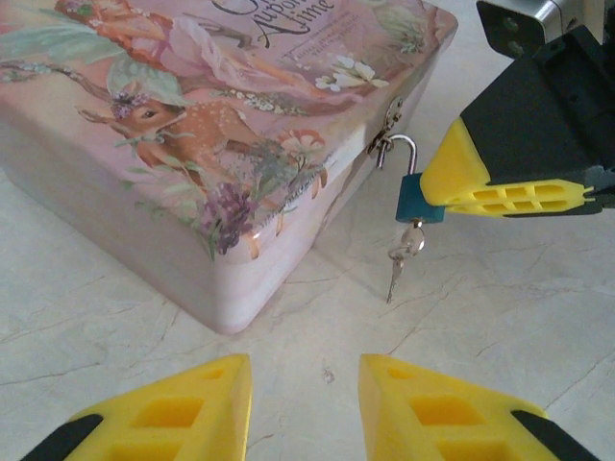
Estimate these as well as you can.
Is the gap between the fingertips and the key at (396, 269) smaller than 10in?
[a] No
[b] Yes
b
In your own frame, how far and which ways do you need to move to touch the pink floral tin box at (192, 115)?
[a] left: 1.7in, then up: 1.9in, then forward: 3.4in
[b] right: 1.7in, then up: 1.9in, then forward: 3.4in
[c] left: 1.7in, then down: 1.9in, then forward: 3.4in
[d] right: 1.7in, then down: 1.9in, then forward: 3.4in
a
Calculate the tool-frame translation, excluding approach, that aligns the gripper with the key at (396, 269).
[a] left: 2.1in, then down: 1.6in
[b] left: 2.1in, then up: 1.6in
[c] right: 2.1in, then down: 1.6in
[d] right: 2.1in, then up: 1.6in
c
